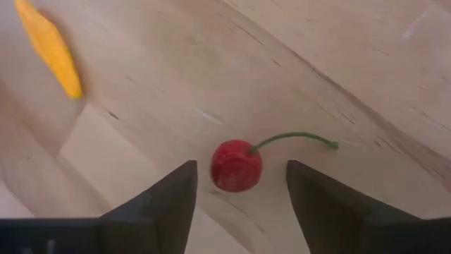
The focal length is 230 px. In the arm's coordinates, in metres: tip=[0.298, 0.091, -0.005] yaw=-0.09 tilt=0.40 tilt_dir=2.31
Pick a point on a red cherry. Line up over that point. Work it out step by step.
Red cherry: at (237, 165)
Spot straight below the gripper: (246, 167)
Offset right in the picture ~ -0.002 m
Offset up in the picture ~ 0.003 m
Picture right, in the arm's axes = (cos(yaw), sin(yaw)) = (cos(-0.09), sin(-0.09)) = (0.996, -0.090)
Picture up, in the arm's axes = (-sin(yaw), cos(yaw)) = (0.090, 0.996)
Move = offset right * picture right + offset up * picture up = -0.002 * (0.996, -0.090) + 0.003 * (0.090, 0.996) = (-0.002, 0.003) m
New position = tip + move = (0.298, 0.091) + (-0.002, 0.003) = (0.296, 0.094) m
Length of the move = sqrt((-0.002)**2 + 0.003**2) = 0.004 m
Lined up already (within 0.02 m)? 0.004 < 0.02, so yes
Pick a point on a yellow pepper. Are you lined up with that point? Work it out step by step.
Yellow pepper: at (47, 42)
Spot straight below the gripper: (246, 167)
Offset right in the picture ~ -0.116 m
Offset up in the picture ~ 0.065 m
Picture right, in the arm's axes = (cos(yaw), sin(yaw)) = (cos(-0.09), sin(-0.09)) = (0.996, -0.090)
Picture up, in the arm's axes = (-sin(yaw), cos(yaw)) = (0.090, 0.996)
Move = offset right * picture right + offset up * picture up = -0.116 * (0.996, -0.090) + 0.065 * (0.090, 0.996) = (-0.110, 0.075) m
New position = tip + move = (0.298, 0.091) + (-0.110, 0.075) = (0.188, 0.166) m
Length of the move = sqrt((-0.110)**2 + 0.075**2) = 0.133 m
Lined up (within 0.02 m)? 0.133 >= 0.02, so no
